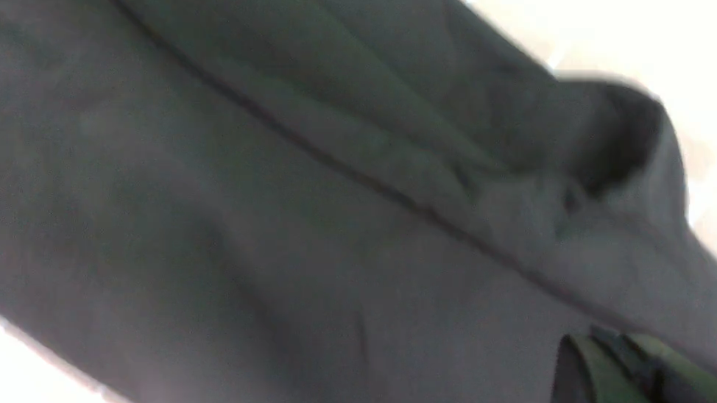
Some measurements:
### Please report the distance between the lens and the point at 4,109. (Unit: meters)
I'd estimate 0.264 m.

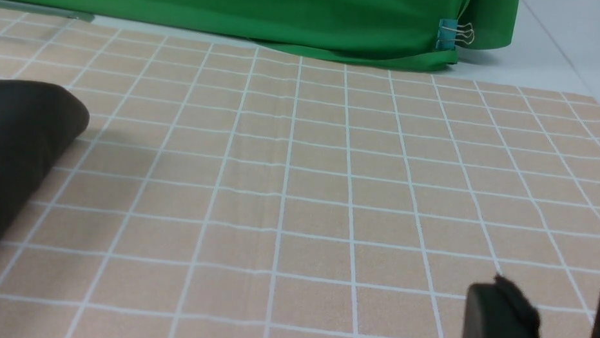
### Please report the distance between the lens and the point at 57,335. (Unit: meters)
I'd estimate 0.296 m.

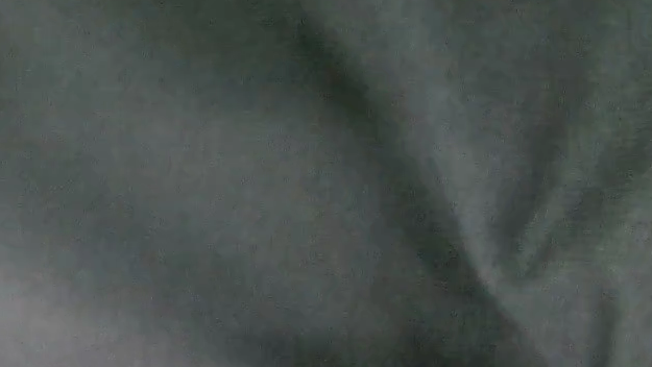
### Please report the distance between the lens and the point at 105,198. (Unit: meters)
I'd estimate 0.123 m.

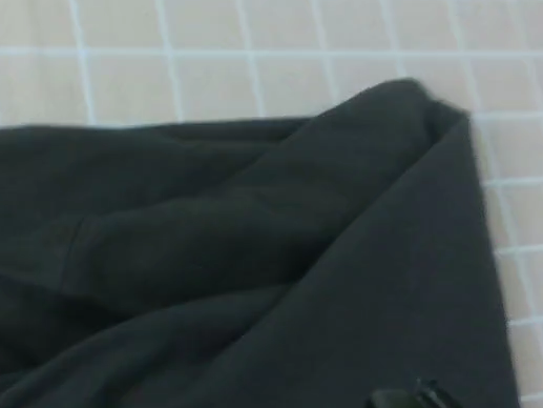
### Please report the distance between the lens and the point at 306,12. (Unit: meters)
I'd estimate 0.540 m.

